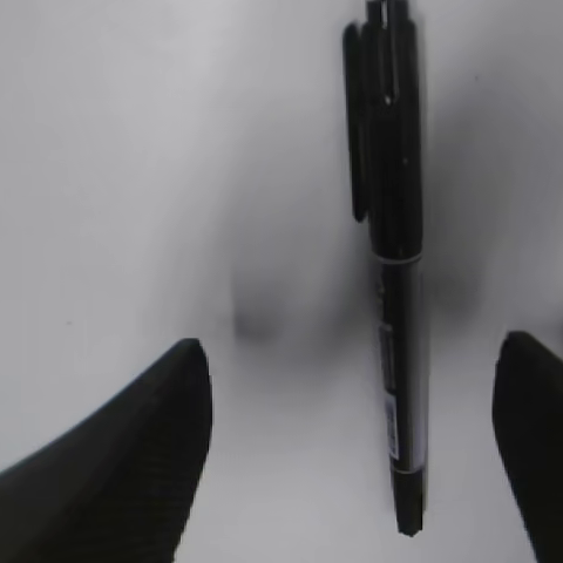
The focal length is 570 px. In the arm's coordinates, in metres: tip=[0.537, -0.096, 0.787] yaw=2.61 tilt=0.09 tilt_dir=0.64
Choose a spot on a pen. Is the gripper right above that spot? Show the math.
Pen: pixel (394, 270)
Where the gripper would land: (357, 332)
Offset right in the image ≈ 0.008 m
Offset up in the image ≈ 0.022 m
Image right, in the arm's axes = (cos(yaw), sin(yaw)) = (cos(2.61), sin(2.61)) = (-0.862, 0.507)
Image up, in the arm's axes = (-sin(yaw), cos(yaw)) = (-0.507, -0.862)
Move = offset right × image right + offset up × image up = 0.008 × (-0.862, 0.507) + 0.022 × (-0.507, -0.862) = (-0.018, -0.015) m
Goal = tip + move = (0.537, -0.096) + (-0.018, -0.015) = (0.519, -0.111) m
Length of the move = √((-0.018)² + (-0.015)²) = 0.023 m
Lined up (within 0.02 m)? 0.023 ≥ 0.02, so no
